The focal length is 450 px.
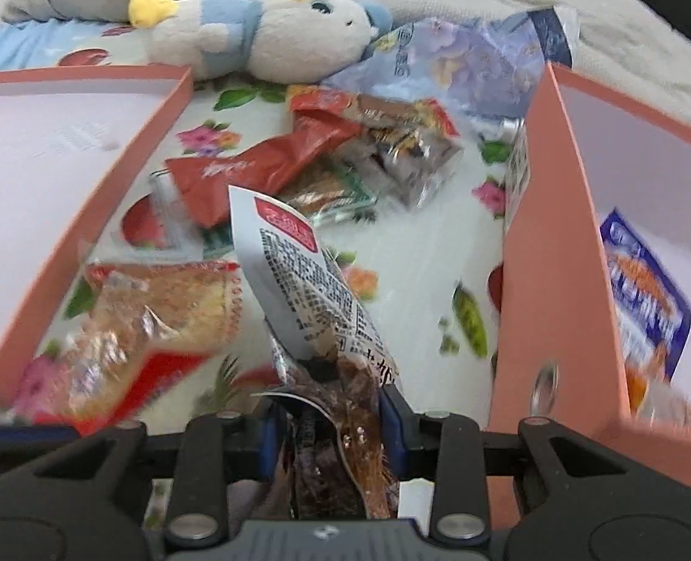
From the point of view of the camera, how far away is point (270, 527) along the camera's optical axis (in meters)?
0.05

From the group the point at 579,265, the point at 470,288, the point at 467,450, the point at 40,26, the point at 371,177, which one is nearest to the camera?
the point at 467,450

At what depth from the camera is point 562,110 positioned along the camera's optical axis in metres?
0.24

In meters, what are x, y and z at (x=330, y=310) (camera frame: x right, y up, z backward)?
(-0.005, -0.010, -0.147)

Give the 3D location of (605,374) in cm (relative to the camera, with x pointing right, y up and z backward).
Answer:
(8.0, -2.9, -12.2)

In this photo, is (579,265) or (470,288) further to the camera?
(470,288)

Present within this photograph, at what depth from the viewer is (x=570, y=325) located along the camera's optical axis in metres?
0.16

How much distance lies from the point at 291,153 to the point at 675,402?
305 mm

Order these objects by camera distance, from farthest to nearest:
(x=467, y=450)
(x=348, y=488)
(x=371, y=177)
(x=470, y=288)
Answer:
(x=371, y=177) > (x=470, y=288) > (x=348, y=488) > (x=467, y=450)

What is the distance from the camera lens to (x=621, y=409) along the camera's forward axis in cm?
10.7

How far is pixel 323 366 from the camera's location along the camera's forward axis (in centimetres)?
15.1

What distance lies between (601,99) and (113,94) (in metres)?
0.46

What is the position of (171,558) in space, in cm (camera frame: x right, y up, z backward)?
(-2.1, -3.4, -4.6)

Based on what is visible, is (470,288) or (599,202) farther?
(599,202)

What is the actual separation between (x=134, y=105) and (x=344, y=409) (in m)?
0.39

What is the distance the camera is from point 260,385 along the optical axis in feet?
0.75

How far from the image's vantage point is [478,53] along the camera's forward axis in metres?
0.40

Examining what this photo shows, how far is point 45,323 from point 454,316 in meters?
0.25

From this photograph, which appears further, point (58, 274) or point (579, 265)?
point (58, 274)

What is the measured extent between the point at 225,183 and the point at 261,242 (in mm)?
158

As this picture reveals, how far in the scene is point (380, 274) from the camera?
0.964ft

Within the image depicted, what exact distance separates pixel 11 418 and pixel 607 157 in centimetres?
47.0

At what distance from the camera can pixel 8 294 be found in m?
0.23
